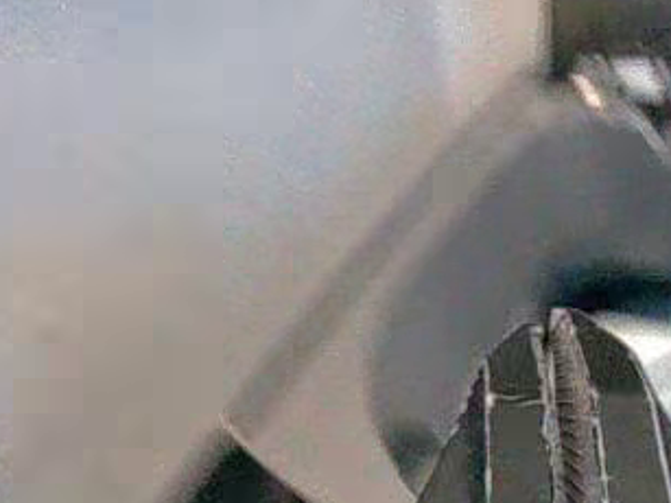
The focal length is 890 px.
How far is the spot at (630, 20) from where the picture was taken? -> 41.9 cm
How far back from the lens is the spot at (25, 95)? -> 37.5 cm
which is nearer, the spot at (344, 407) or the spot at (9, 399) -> the spot at (344, 407)
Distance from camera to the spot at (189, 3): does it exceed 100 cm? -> no
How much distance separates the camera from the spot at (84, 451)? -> 43.0 cm
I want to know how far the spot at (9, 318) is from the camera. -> 38.6 cm
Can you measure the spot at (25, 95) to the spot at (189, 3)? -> 10.2 cm
